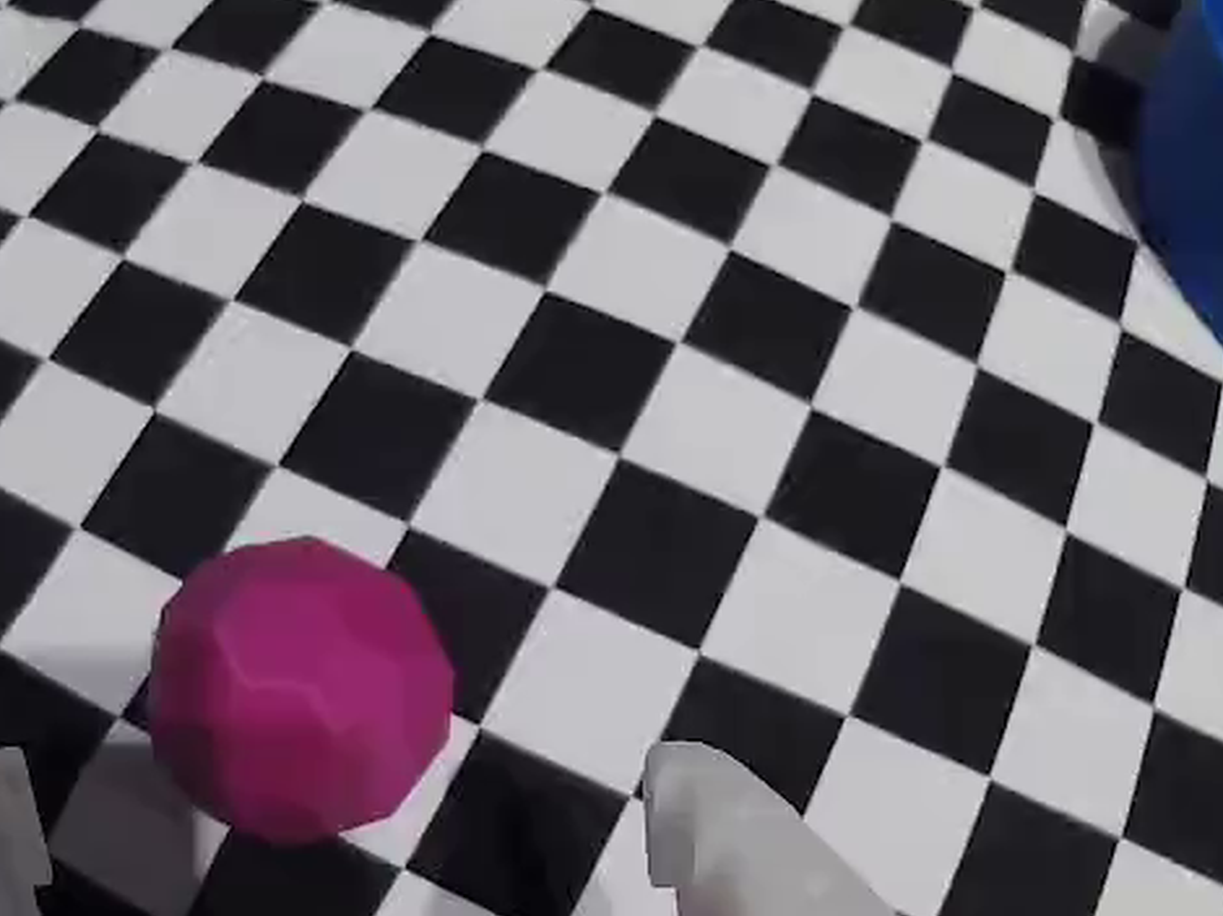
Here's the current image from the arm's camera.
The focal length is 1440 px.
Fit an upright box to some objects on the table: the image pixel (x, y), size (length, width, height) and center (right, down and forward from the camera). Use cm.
magenta faceted ball: [300, 688]; [3.1, 3.0, 3.1]; [-3.4, 2.9, 15.3] cm

